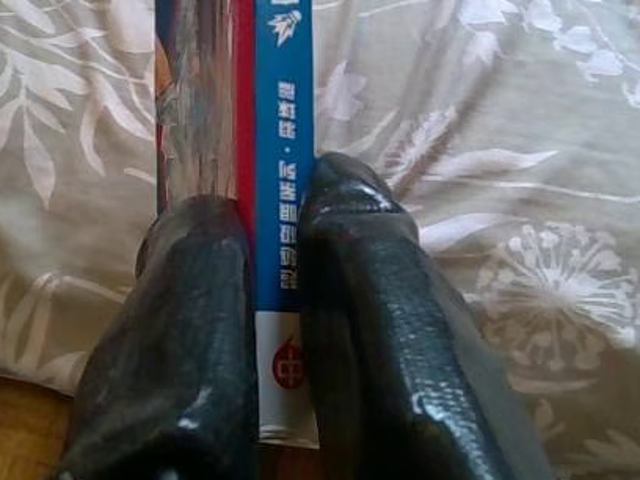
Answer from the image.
Operator: what depth is point (137, 10) at
Robot: ~35.5 cm
Operator: Depth-wise, which is further back, point (156, 242) or point (626, 314)?
Robot: Point (626, 314)
Operator: How far does point (593, 363) lie from the point of view of this shot?
Robot: ~34.3 cm
